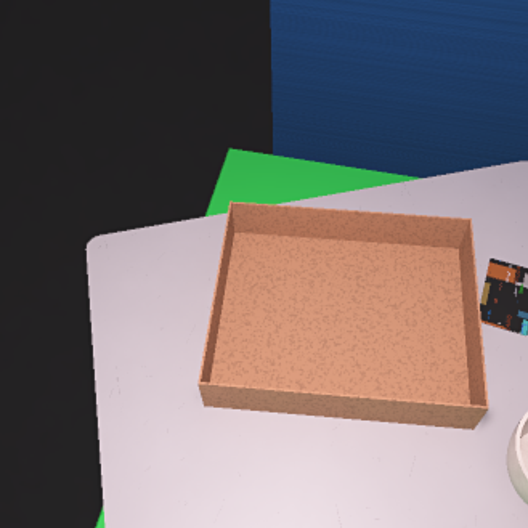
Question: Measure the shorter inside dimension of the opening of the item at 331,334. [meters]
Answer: Approx. 0.209 m

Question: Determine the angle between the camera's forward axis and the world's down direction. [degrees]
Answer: Approx. 34°

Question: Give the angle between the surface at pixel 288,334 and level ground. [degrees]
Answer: Approx. 0°

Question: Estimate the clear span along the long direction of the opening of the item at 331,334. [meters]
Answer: Approx. 0.256 m

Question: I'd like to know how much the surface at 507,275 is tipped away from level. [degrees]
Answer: Approx. 0°

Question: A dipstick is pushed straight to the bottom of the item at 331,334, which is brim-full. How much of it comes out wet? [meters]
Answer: Approx. 0.053 m

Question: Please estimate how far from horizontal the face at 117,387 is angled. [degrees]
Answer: Approx. 0°

